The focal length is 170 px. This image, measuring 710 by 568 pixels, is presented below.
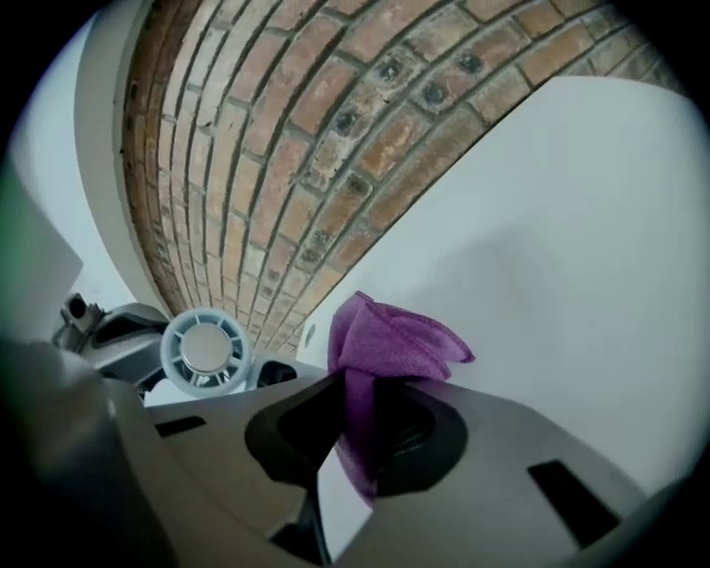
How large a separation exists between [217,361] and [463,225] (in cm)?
25.1

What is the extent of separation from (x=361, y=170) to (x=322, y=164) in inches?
2.39

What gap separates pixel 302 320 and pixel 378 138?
53.9cm

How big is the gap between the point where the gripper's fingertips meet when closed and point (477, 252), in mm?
150

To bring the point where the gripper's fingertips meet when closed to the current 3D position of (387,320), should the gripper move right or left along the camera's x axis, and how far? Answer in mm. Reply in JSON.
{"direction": "right", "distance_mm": 25}

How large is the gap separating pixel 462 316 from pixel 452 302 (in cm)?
1.8

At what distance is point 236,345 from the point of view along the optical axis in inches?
4.02

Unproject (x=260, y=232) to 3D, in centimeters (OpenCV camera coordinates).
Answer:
(-20.7, -11.5, 31.7)

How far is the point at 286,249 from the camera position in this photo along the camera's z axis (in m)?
0.346

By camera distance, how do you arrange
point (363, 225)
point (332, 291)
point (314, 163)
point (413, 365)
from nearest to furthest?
point (413, 365) → point (314, 163) → point (363, 225) → point (332, 291)

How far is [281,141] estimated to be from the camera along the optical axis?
19.4cm

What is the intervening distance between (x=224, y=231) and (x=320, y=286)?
269mm

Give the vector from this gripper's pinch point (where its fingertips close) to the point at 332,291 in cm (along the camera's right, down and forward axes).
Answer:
(-6.0, -4.1, 32.5)

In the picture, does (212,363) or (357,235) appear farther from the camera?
(357,235)

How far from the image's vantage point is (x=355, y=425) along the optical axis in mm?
91

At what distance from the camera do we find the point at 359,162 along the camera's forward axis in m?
0.217

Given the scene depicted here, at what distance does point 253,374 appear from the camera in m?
0.102

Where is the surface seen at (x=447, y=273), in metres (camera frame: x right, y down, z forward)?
(0.092, -0.014, 0.160)

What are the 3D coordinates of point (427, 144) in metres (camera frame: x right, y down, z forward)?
(0.099, -0.203, 0.187)

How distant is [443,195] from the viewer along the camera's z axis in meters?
0.203

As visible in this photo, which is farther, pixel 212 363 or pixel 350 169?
pixel 350 169

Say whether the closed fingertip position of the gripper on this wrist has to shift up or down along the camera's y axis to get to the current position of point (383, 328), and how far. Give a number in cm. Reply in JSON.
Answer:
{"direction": "up", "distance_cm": 2.8}

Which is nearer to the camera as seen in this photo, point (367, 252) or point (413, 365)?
point (413, 365)

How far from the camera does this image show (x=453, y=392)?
0.063 meters

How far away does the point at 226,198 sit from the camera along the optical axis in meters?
0.260

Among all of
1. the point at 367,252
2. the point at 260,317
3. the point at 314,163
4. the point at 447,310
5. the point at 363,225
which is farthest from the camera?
the point at 260,317

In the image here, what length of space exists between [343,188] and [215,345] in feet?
0.869
